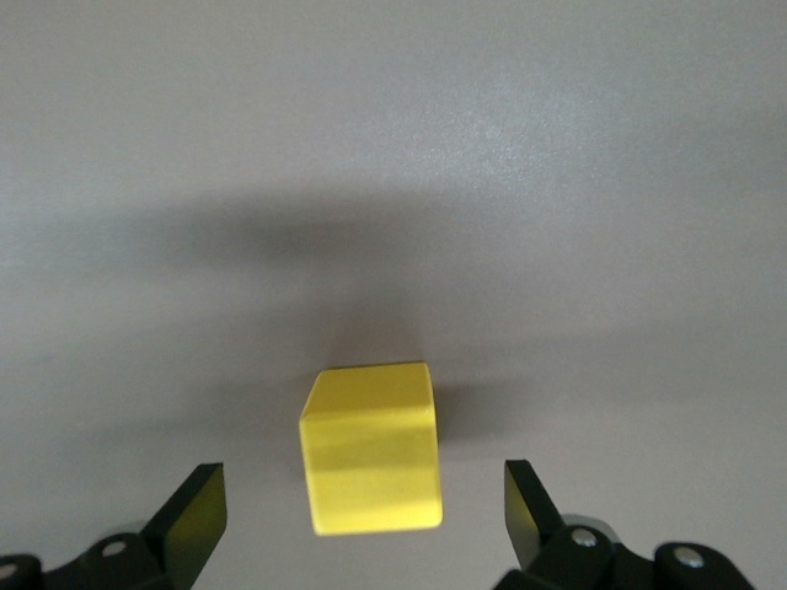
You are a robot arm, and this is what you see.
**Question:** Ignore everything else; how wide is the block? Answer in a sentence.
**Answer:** A grasp on the block requires a jaw opening of about 4.9 centimeters.

